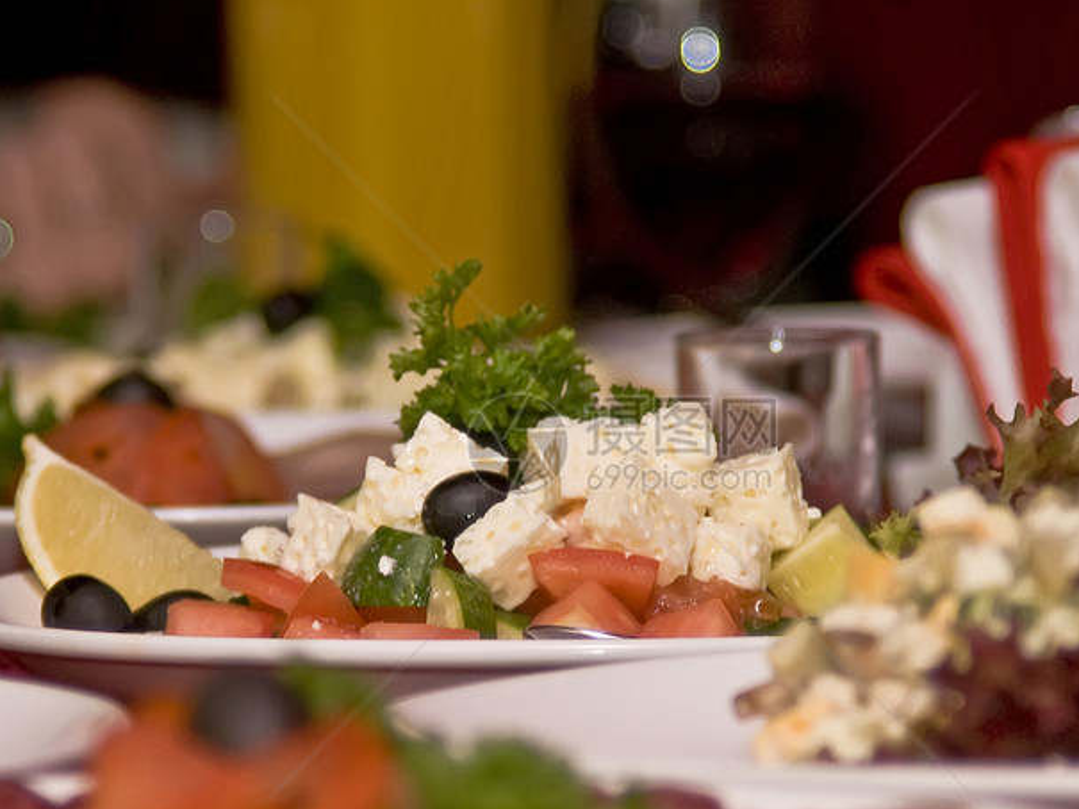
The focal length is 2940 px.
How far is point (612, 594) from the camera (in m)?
0.69
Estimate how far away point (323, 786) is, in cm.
47.3
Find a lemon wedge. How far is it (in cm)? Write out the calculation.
Pixel: (102, 533)
Opposite edges: (16, 489), (225, 597)
Size in the image = sqrt((225 - 16)^2 + (597 - 489)^2) = 235 px
Physical size: about 6.1 cm
Depth = focal length * physical size / size in the image = 2940 * 6.1 / 235 = 76.3 cm
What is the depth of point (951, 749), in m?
0.54
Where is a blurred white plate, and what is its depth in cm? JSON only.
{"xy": [209, 653], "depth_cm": 64.1}
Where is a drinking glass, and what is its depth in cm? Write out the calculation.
Pixel: (794, 403)
Opposite edges: (692, 330), (881, 480)
Size in the image = sqrt((881 - 692)^2 + (480 - 330)^2) = 241 px
Physical size: about 7.0 cm
Depth = focal length * physical size / size in the image = 2940 * 7.0 / 241 = 85.4 cm
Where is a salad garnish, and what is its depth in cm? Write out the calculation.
Pixel: (496, 367)
Opposite edges: (393, 353), (657, 407)
Size in the image = sqrt((657 - 393)^2 + (407 - 353)^2) = 269 px
Physical size: about 6.8 cm
Depth = focal length * physical size / size in the image = 2940 * 6.8 / 269 = 74.3 cm
